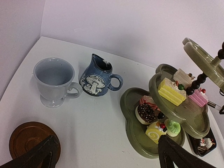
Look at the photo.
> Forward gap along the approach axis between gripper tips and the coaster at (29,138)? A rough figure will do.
Approximately 6 centimeters.
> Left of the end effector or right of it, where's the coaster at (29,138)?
left
